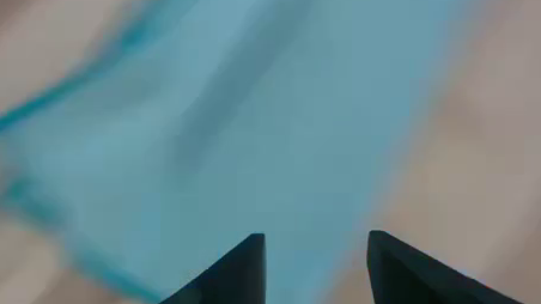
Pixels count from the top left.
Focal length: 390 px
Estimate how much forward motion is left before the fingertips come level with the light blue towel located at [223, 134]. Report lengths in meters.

0.094m

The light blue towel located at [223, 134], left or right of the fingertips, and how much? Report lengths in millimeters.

left by 38mm

